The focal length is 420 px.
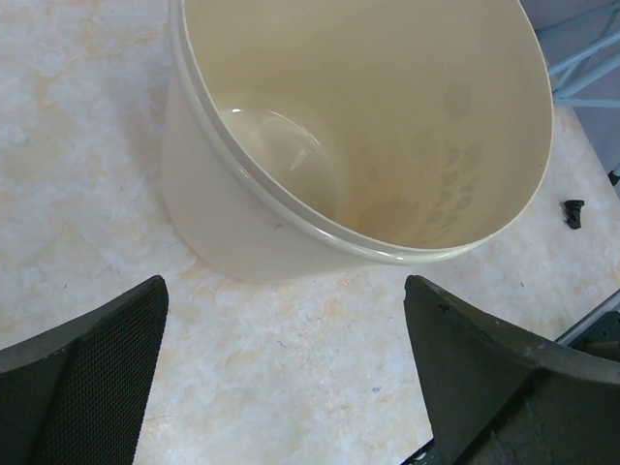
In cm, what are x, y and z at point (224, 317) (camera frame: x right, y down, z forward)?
(-8.3, 8.2, 40.0)

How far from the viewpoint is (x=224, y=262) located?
0.352 meters

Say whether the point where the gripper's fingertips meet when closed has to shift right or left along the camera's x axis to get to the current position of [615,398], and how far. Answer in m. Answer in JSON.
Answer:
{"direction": "right", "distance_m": 0.048}

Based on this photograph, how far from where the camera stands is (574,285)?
61.1 centimetres

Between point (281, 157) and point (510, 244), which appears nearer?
point (281, 157)

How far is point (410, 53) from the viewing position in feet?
1.139

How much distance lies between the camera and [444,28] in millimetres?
319

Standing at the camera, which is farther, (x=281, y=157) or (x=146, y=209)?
(x=281, y=157)

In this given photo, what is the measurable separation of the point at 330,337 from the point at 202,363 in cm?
13.5

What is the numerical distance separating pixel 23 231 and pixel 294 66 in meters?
0.290

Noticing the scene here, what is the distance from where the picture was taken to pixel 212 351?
38.8 cm

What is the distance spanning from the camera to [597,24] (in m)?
0.668

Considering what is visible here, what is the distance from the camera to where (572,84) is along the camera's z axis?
2.147 ft

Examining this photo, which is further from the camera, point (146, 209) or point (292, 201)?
point (146, 209)

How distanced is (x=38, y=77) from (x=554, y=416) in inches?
18.24

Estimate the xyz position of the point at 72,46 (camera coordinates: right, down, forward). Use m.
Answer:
(-0.236, -0.184, 0.398)

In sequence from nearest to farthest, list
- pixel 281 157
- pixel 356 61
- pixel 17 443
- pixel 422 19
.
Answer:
pixel 17 443 → pixel 422 19 → pixel 356 61 → pixel 281 157

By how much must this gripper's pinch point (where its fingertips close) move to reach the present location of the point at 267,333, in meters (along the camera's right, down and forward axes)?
(-0.034, 0.081, 0.264)

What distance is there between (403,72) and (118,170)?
275mm

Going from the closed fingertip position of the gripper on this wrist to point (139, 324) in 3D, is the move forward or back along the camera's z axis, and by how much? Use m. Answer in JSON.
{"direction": "back", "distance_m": 0.031}

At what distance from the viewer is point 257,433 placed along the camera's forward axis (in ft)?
1.271

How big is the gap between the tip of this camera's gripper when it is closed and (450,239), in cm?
14.8

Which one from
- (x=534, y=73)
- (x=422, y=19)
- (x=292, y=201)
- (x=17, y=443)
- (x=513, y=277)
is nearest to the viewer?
(x=17, y=443)

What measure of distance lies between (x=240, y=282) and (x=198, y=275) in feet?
0.140

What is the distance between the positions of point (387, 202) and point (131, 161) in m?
0.251

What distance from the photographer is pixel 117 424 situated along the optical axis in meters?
0.103

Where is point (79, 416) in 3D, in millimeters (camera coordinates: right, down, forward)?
(-48, 38, 84)
